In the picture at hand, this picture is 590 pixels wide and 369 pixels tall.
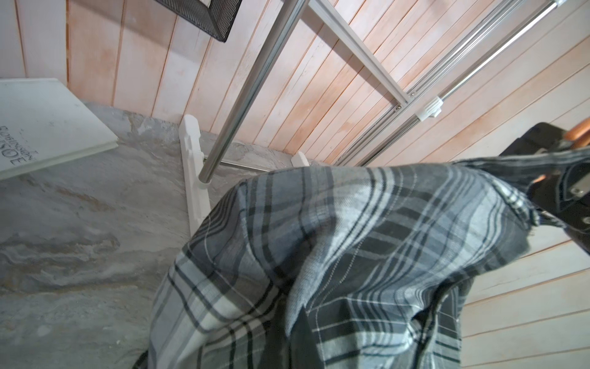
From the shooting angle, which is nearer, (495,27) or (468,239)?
(468,239)

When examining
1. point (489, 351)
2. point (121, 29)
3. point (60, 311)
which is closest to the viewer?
point (60, 311)

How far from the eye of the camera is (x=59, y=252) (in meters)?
0.258

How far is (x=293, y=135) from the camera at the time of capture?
2.356 feet

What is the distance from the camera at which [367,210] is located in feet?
0.300

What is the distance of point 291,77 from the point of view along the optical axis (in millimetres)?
552

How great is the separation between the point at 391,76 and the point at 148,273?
807 mm

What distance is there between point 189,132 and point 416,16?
647 millimetres

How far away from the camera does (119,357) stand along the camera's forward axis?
9.39 inches

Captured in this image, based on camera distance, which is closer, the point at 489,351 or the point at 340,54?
the point at 340,54

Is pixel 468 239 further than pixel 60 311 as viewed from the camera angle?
No

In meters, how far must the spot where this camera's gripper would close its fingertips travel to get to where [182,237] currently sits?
0.324

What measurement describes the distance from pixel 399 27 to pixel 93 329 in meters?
0.828

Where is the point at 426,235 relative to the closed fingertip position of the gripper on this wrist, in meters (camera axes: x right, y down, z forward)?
(0.068, -0.029, 0.007)

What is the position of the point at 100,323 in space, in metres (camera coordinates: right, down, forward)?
(-0.226, 0.150, 0.245)

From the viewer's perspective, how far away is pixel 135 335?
257mm

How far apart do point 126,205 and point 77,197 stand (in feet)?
0.190

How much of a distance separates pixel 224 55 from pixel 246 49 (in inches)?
2.00

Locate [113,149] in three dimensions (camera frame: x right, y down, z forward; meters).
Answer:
(-0.319, -0.067, 0.374)

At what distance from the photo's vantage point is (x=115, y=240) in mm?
299

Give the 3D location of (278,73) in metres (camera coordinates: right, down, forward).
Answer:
(-0.030, -0.277, 0.531)

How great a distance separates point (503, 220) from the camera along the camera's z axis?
109mm

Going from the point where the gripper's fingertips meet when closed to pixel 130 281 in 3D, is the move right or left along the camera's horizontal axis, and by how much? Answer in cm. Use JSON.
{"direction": "left", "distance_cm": 21.9}

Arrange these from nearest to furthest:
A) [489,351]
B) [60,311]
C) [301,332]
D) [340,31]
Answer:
[301,332] < [60,311] < [340,31] < [489,351]

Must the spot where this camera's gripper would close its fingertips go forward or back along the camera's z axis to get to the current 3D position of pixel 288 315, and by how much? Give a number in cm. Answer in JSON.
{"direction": "back", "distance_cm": 1.8}

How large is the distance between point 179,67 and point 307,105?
355 millimetres

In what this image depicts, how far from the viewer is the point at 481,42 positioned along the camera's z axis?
2.108 ft
